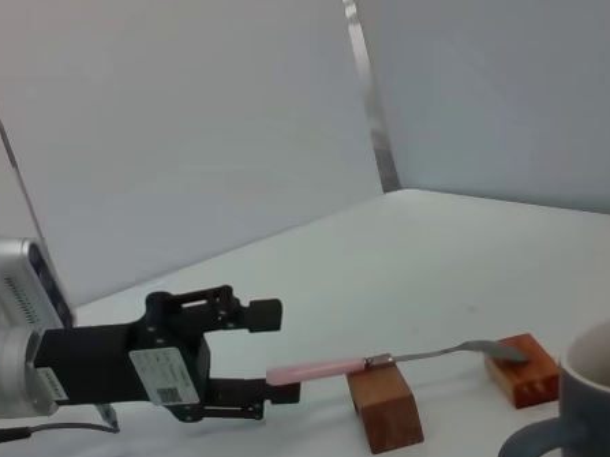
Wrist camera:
How far into the scene is point 258,281, counting from the camera?
Answer:
80.1 centimetres
I'd like to know the distance between point 107,206 and point 258,281.
Answer:
20.0 centimetres
Along the viewing direction, how far away is point 187,156?
Answer:
91.4 centimetres
